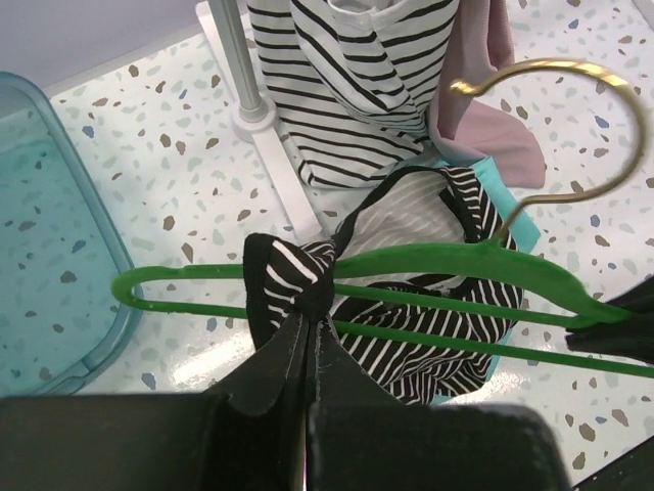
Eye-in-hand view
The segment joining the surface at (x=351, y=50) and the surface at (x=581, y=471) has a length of 46 cm.
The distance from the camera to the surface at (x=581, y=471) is 41 cm.
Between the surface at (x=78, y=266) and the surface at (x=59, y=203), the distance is 9 cm.
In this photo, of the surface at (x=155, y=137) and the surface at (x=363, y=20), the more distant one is the surface at (x=155, y=137).
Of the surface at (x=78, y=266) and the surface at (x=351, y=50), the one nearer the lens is the surface at (x=351, y=50).
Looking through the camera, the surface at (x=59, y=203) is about 49 cm away.
